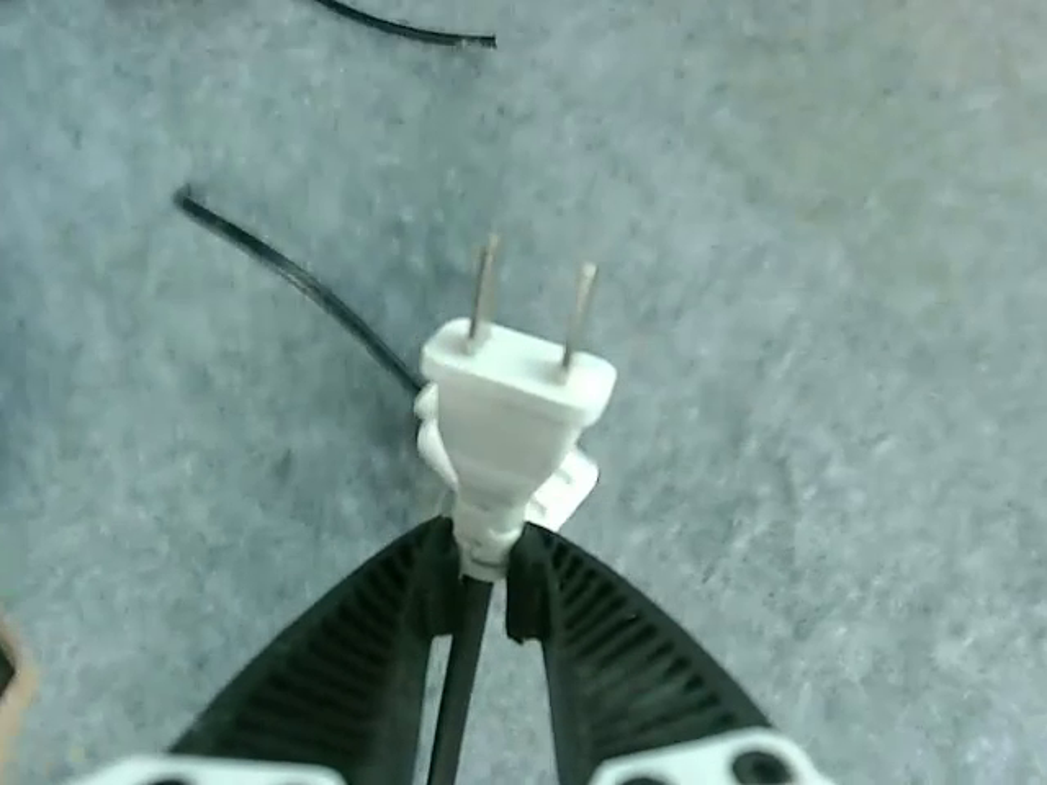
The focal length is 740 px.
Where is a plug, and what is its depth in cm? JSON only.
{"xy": [517, 399], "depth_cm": 10.5}
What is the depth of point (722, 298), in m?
0.254
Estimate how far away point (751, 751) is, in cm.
7.7
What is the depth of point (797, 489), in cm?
23.9
